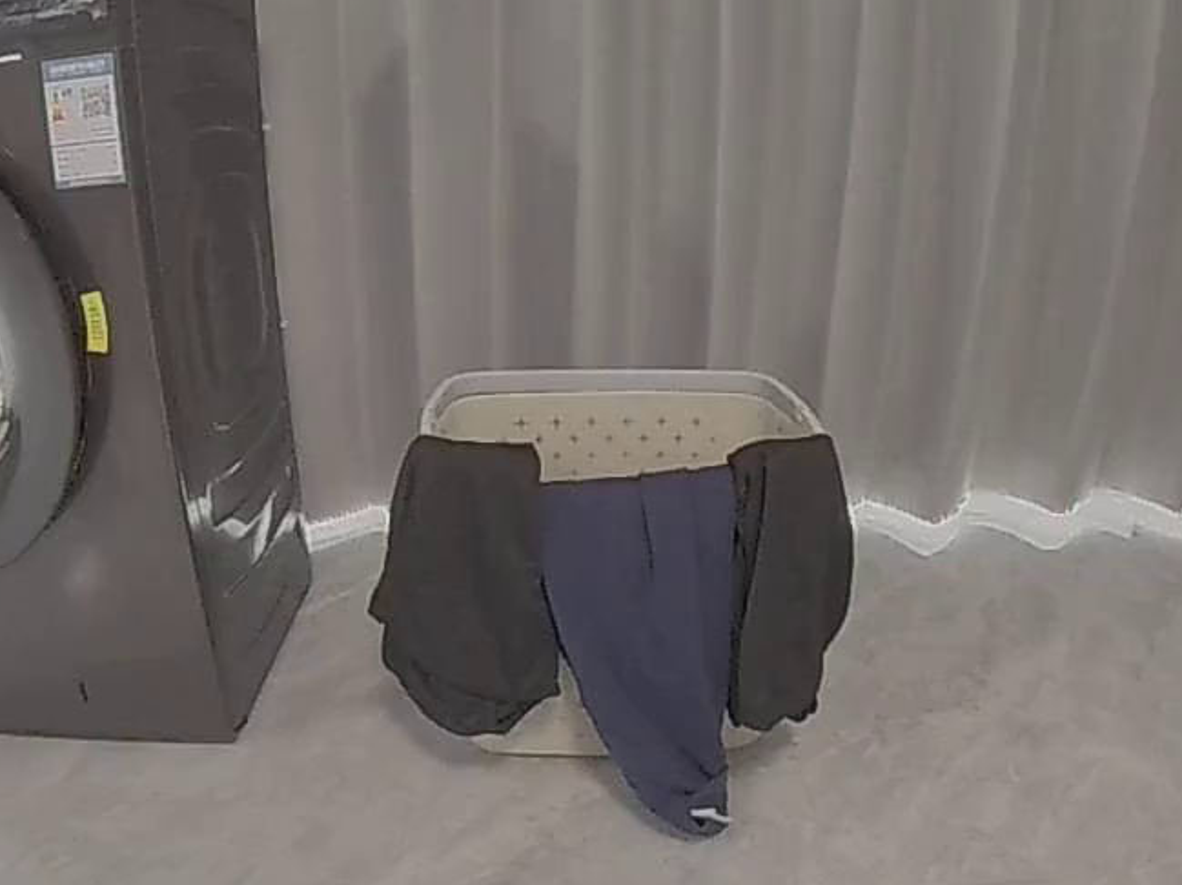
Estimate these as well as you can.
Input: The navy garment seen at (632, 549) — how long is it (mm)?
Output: approximately 305 mm
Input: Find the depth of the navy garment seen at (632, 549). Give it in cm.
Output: approximately 84.2 cm
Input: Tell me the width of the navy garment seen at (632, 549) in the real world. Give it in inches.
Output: approximately 6.1 in
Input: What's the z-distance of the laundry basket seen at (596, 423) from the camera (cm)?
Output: approximately 108.2 cm
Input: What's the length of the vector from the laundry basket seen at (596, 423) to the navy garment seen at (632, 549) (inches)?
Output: approximately 11.1 in
